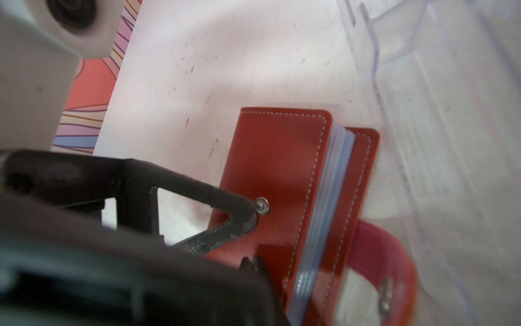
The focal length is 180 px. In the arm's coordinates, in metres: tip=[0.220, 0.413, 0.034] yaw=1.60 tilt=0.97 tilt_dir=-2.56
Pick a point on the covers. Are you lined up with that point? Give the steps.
Covers: at (324, 197)
Spot straight below the gripper: (269, 260)
Offset right in the image ≈ 0.040 m
Offset up in the image ≈ 0.031 m
Image right, in the arm's axes = (cos(yaw), sin(yaw)) = (cos(1.60), sin(1.60)) = (-0.029, 1.000)
Image up, in the arm's axes = (-sin(yaw), cos(yaw)) = (-1.000, -0.029)
Move = offset right · image right + offset up · image up = 0.040 · (-0.029, 1.000) + 0.031 · (-1.000, -0.029) = (-0.032, 0.039) m
Goal = tip + move = (0.220, 0.413) + (-0.032, 0.039) = (0.188, 0.452) m
Length of the move = √((-0.032)² + 0.039²) = 0.050 m
Lined up (within 0.02 m)? 0.050 ≥ 0.02, so no
